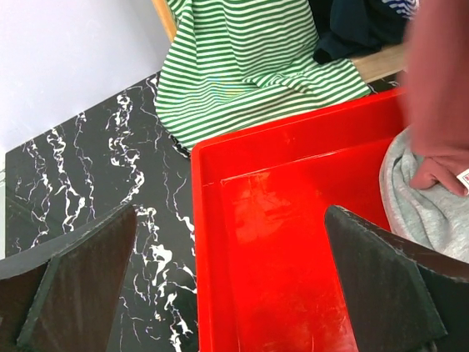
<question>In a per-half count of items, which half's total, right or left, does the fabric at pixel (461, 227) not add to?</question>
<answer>Left</answer>
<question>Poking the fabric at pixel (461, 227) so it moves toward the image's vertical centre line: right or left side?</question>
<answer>Right</answer>
